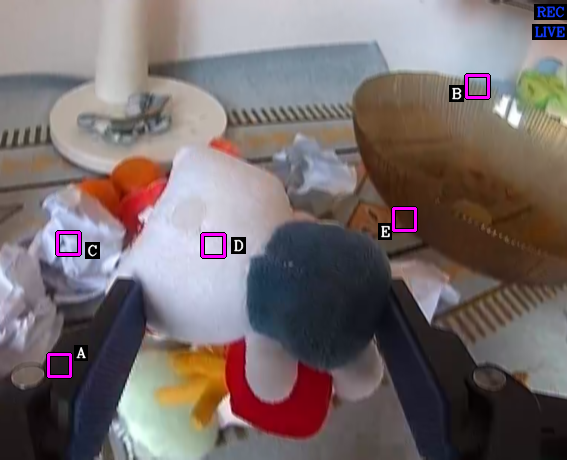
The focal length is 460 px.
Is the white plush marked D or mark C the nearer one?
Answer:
white plush marked D
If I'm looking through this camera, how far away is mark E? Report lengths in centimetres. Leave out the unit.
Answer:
30.7
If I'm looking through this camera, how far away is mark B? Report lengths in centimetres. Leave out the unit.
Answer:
42.9
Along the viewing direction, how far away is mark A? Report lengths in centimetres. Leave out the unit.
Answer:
7.7
